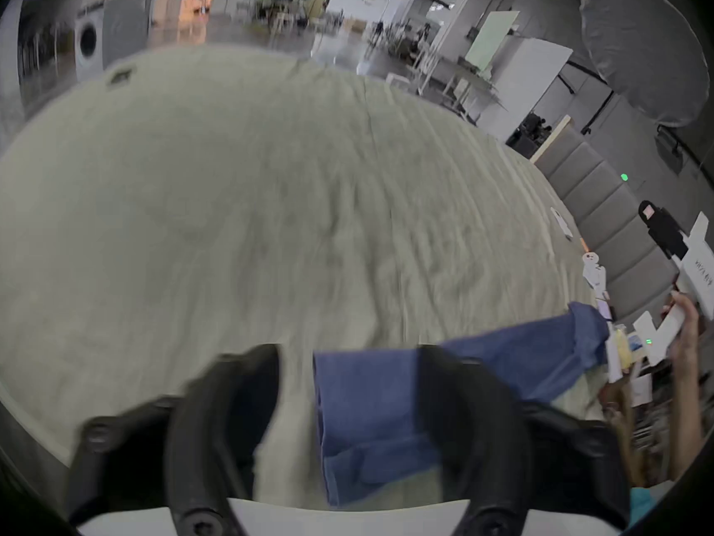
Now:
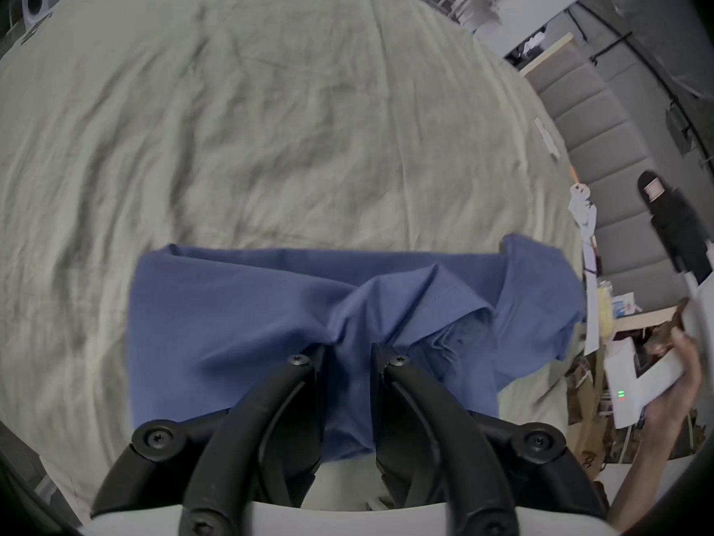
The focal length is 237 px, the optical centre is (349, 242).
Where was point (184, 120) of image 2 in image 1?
[411, 256]
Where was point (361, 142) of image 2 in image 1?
[486, 268]
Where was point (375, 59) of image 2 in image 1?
[469, 200]
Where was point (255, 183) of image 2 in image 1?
[459, 298]
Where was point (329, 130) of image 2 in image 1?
[473, 262]
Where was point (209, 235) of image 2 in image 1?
[450, 327]
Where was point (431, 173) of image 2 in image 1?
[514, 279]
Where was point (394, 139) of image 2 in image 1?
[496, 262]
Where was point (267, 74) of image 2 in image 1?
[433, 223]
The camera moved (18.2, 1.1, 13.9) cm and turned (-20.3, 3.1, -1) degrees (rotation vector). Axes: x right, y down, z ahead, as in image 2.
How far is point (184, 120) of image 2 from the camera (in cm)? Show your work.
In image 1: (411, 256)
Lens distortion: too large to triangulate
Depth ~ 13.3 cm
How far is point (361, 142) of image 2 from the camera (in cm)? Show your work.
In image 1: (486, 268)
Lens distortion: too large to triangulate
Depth ~ 19.1 cm
